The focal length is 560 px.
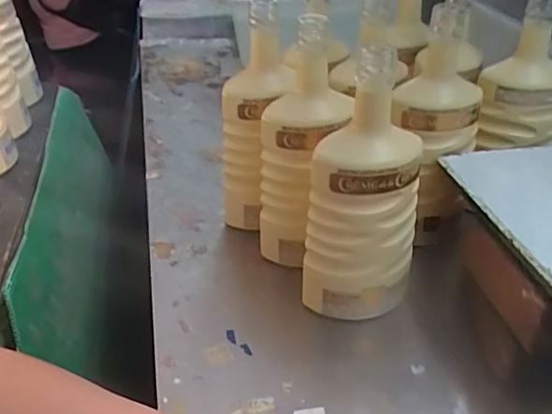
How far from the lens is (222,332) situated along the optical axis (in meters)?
0.528

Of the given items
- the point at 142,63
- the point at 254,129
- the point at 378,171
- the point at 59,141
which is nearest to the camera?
the point at 378,171

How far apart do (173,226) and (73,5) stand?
37.04 inches

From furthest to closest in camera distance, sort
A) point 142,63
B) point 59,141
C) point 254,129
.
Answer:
point 142,63
point 59,141
point 254,129

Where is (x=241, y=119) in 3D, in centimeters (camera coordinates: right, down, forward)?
(-3.4, -8.7, 56.1)

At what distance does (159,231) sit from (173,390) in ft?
0.677

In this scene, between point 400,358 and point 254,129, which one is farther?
point 254,129

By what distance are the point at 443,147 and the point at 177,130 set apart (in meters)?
0.406

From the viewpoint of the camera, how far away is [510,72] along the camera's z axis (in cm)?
58.7

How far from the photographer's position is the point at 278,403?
464 mm

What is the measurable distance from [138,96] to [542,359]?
0.743 metres

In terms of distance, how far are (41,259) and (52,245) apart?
0.025 metres

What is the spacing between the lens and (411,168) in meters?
0.469

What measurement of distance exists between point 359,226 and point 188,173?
1.060ft

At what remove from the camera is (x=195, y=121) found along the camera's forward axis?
832mm

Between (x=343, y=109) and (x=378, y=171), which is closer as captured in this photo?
(x=378, y=171)

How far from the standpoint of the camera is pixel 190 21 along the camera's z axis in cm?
107.5

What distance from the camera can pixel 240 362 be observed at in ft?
1.639

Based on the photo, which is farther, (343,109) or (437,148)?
(437,148)

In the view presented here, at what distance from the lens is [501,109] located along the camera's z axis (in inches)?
23.64

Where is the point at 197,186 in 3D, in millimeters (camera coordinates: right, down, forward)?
(-100, -26, 720)

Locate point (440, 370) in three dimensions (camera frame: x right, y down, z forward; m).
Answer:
(0.143, 0.142, 0.491)

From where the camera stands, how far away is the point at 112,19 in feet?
4.306
